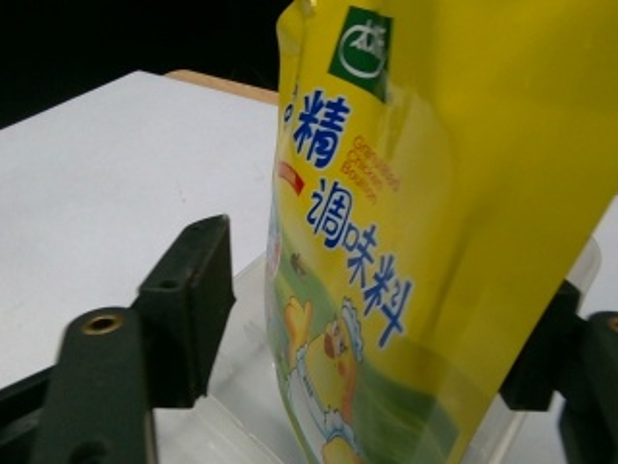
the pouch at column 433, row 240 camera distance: 6.2 centimetres
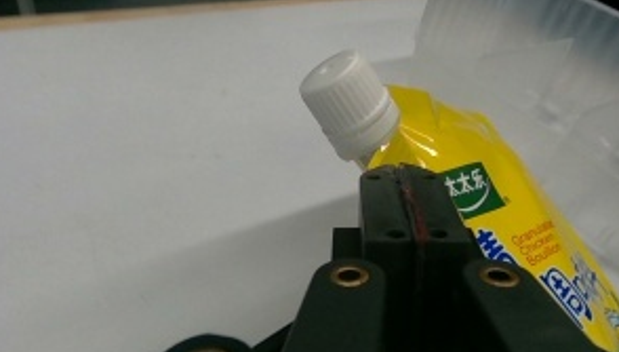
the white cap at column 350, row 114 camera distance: 16.3 centimetres
